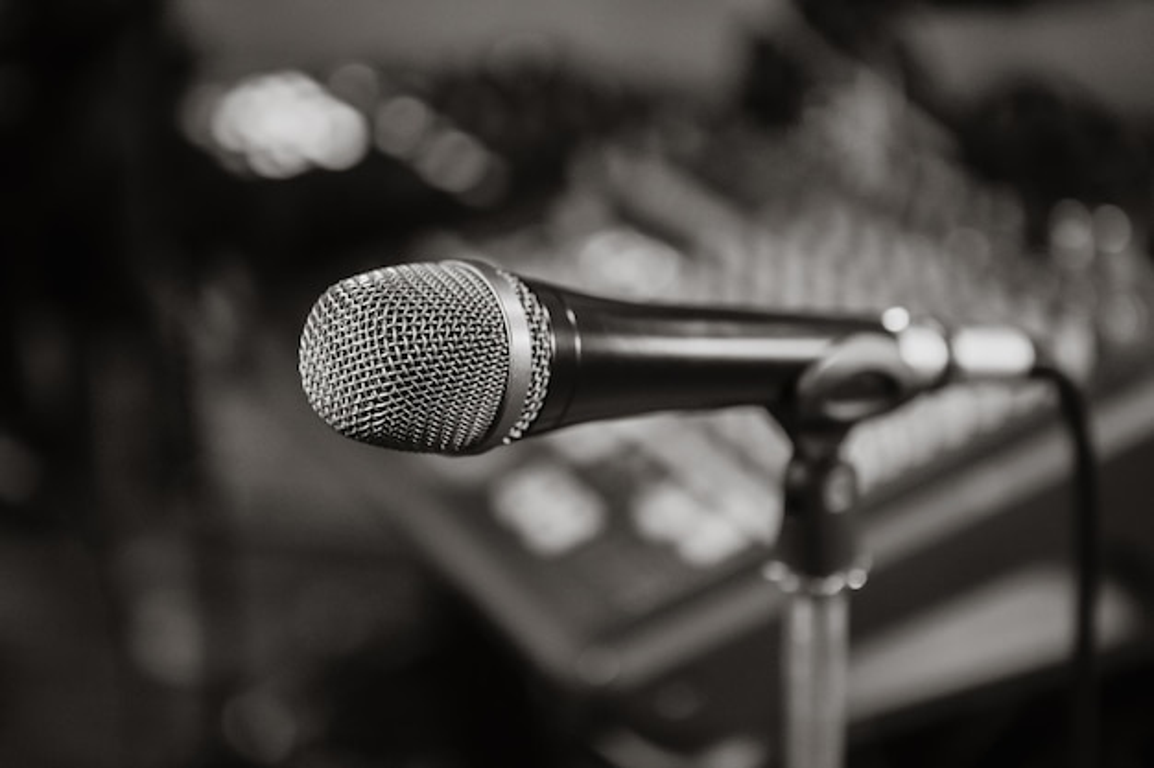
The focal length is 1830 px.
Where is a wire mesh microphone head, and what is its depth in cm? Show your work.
Pixel: (428, 358)
Edges: (301, 358), (550, 356)
Size in pixels = √((550 − 301)² + (358 − 356)²) = 249 px
True size ≈ 6.6 cm
Depth = focal length × true size ÷ size in pixels = 1830 × 6.6 ÷ 249 = 48.5 cm
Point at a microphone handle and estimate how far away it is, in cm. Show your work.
Pixel: (677, 354)
Edges: (552, 365), (887, 336)
Size in pixels = √((887 − 552)² + (365 − 336)²) = 336 px
True size ≈ 9.5 cm
Depth = focal length × true size ÷ size in pixels = 1830 × 9.5 ÷ 336 = 51.7 cm
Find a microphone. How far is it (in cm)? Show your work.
Pixel: (600, 360)
Edges: (301, 354), (1031, 360)
Size in pixels = √((1031 − 301)² + (360 − 354)²) = 730 px
True size ≈ 19.9 cm
Depth = focal length × true size ÷ size in pixels = 1830 × 19.9 ÷ 730 = 49.9 cm
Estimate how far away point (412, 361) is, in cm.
48.8
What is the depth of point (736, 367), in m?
0.54
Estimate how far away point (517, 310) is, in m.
0.48
